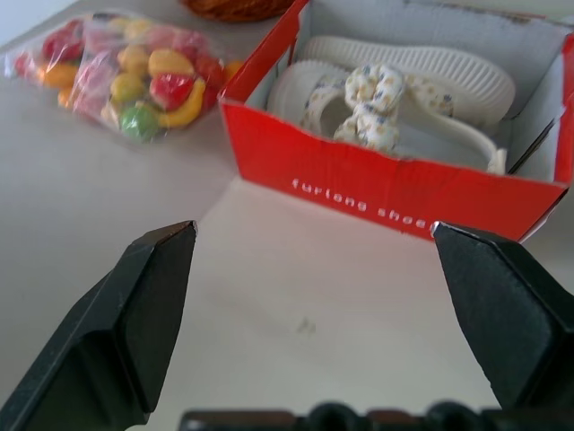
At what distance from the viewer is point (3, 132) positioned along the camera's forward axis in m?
0.335

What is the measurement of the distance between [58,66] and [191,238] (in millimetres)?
307

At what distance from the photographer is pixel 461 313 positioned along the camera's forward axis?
8.7 cm

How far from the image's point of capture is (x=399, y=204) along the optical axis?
22.4cm

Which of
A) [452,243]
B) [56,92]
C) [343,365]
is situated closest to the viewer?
[452,243]

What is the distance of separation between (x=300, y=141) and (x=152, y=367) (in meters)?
0.165

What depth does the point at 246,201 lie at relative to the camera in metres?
0.277

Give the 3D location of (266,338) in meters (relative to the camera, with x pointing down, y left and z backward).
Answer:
(0.074, 0.012, -0.218)

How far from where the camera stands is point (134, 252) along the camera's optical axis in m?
0.075

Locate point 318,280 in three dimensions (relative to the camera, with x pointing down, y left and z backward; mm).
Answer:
(42, -21, -236)

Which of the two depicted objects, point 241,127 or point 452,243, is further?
point 241,127

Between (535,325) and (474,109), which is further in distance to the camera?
(474,109)

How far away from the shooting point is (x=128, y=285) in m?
0.067

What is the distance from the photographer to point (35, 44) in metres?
0.314

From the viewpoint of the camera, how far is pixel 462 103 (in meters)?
0.235

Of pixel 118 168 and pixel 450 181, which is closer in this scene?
pixel 450 181

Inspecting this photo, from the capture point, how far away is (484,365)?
0.254 ft

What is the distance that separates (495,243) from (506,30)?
230 millimetres

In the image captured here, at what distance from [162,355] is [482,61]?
0.833ft

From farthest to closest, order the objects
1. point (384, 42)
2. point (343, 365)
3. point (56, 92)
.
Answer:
point (56, 92) > point (384, 42) > point (343, 365)

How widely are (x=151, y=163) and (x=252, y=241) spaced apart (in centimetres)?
12.1

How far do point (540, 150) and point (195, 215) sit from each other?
23.4cm

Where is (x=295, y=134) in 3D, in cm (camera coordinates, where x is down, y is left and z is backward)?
(-5.0, -0.5, -20.8)
